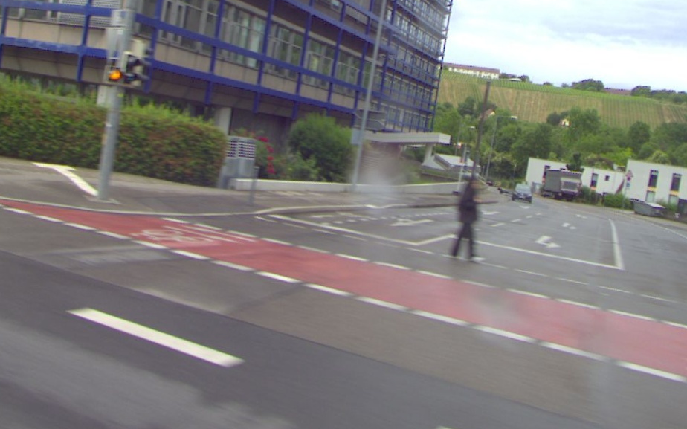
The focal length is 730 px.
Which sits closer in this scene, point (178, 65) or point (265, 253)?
point (265, 253)

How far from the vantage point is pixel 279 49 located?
3643 centimetres

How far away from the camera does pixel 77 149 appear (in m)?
18.0

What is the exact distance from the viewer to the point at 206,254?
9.81 m

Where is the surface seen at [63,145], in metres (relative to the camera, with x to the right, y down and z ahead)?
(-7.14, -1.68, 17.97)

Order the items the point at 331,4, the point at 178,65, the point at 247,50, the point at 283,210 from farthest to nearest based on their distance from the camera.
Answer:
the point at 331,4 > the point at 247,50 > the point at 178,65 > the point at 283,210

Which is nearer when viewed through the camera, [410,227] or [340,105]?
[410,227]

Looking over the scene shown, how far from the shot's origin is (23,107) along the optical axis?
17.8m

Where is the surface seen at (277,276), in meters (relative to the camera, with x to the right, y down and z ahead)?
(-0.83, 0.72, 9.03)

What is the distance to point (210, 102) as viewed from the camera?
2587 centimetres

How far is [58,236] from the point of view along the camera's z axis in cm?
918

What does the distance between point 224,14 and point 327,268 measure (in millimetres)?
21083

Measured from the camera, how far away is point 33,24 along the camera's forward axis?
23.4 metres

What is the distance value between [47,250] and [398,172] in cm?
2942

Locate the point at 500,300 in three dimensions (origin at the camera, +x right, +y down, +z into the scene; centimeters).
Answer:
(202, 107, 1004)

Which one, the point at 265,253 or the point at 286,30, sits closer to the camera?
the point at 265,253

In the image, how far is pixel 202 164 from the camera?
19031 millimetres

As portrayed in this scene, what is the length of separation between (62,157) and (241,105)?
1263 cm

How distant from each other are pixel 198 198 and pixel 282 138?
13972 millimetres

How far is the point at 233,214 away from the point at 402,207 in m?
13.7

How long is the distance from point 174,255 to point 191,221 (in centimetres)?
414

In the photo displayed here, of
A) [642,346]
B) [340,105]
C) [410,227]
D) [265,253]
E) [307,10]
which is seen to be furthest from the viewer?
[340,105]

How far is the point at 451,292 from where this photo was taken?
33.6 feet
